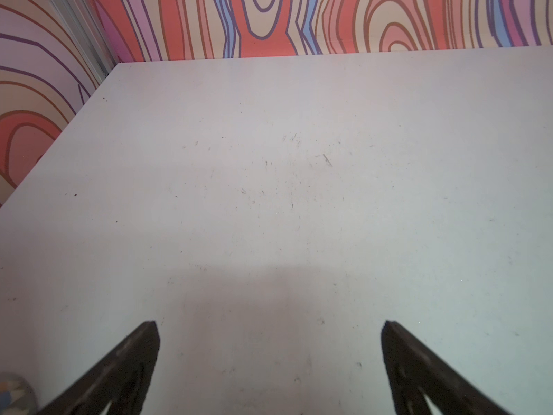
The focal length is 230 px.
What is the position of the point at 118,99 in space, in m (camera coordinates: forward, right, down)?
(0.303, -0.214, -0.138)

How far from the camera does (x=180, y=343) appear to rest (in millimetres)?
145

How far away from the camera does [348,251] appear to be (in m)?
0.176

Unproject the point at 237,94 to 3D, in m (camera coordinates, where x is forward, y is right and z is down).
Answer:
(0.299, -0.052, -0.138)

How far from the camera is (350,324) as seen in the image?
149 millimetres

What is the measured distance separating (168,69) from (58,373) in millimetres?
360

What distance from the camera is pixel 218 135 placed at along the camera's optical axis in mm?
255

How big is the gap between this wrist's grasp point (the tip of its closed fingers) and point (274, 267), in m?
0.075

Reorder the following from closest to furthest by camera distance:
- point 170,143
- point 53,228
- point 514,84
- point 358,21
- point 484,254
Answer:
point 484,254, point 53,228, point 170,143, point 514,84, point 358,21

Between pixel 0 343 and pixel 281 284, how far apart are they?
0.190 m

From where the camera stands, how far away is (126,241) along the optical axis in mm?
185

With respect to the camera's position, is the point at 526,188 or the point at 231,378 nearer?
the point at 231,378

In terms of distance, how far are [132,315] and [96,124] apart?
237 millimetres

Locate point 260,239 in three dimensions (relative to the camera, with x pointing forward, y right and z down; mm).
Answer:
(183, -13, 24)

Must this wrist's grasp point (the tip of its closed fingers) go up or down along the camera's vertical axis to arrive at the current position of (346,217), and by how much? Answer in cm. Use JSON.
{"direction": "up", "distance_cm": 4.2}

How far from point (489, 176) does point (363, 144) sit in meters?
0.108

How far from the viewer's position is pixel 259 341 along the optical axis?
14.5 cm

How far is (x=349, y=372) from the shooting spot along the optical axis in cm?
13.6

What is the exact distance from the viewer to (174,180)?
0.721ft

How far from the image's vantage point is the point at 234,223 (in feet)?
0.628

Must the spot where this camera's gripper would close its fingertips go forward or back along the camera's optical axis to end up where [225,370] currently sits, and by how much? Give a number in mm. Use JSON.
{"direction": "forward", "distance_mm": 41}

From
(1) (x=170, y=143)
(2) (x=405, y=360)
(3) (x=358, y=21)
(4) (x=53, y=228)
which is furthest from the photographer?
(3) (x=358, y=21)

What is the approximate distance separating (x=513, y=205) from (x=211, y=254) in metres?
0.245

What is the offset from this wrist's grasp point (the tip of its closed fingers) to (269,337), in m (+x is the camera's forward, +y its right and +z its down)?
(0.050, -0.001, 0.027)

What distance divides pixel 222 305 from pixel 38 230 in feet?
0.589

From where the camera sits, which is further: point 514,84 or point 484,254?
point 514,84
